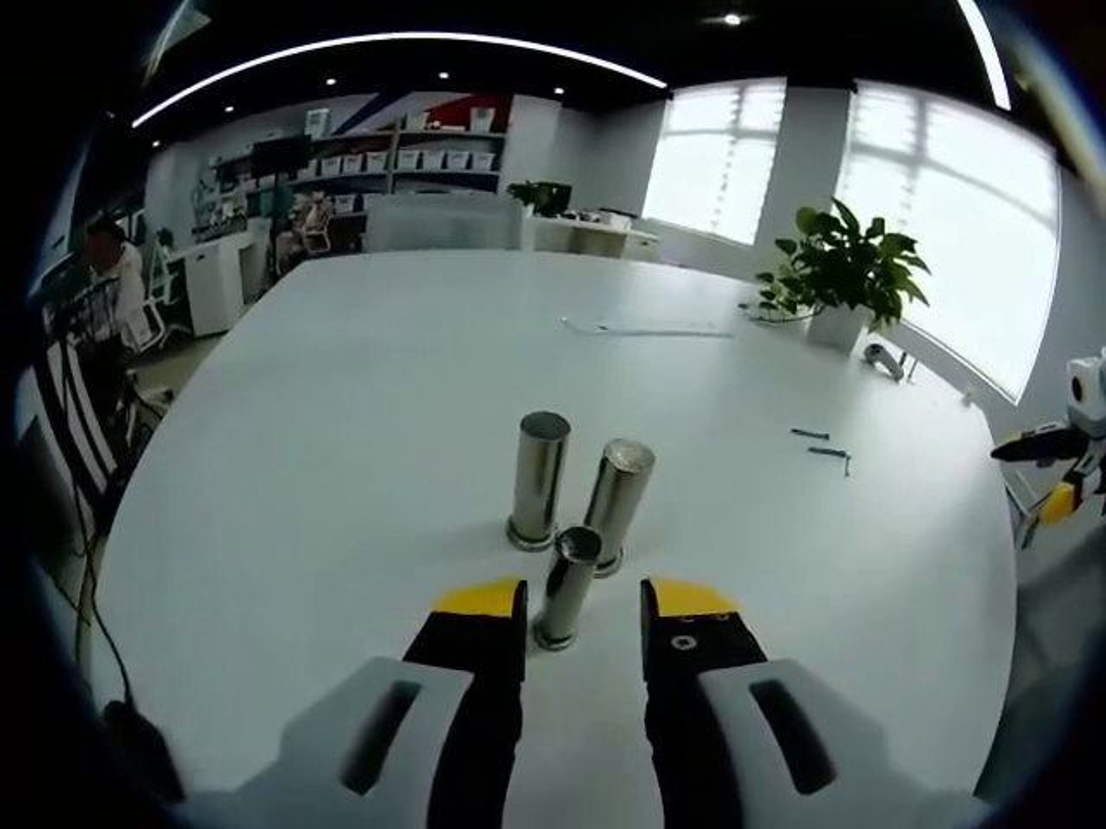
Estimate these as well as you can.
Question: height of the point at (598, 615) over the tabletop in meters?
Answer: About 0.000 meters

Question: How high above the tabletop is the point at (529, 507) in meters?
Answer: About 0.025 meters

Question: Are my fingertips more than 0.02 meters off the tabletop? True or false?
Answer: True

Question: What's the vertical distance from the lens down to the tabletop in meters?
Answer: About 0.144 meters

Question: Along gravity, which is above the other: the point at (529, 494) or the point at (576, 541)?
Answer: The point at (576, 541)

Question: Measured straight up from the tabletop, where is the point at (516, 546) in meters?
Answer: About 0.000 meters

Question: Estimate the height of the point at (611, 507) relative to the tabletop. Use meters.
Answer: About 0.042 meters

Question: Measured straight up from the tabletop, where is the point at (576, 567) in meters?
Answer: About 0.059 meters

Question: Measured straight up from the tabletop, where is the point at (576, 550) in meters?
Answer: About 0.062 meters

